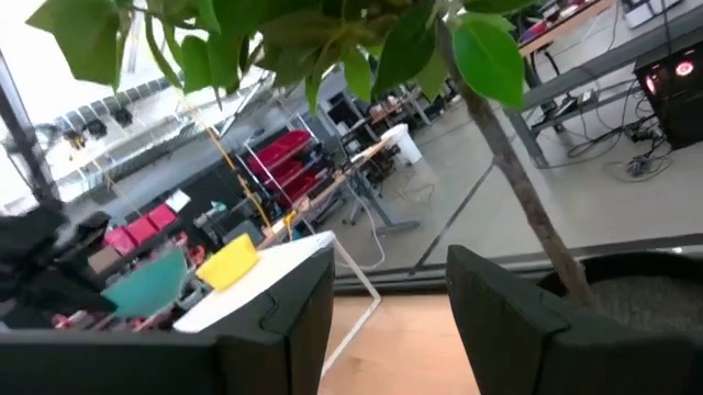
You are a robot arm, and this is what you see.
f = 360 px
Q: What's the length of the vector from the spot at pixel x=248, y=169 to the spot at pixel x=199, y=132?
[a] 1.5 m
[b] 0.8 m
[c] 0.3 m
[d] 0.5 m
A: b
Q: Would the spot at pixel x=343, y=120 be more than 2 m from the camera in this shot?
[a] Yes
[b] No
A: a
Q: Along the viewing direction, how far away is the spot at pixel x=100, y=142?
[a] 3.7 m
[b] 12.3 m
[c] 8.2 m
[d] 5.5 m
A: a
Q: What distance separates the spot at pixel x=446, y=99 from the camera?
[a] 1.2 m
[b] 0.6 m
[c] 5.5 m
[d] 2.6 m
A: c
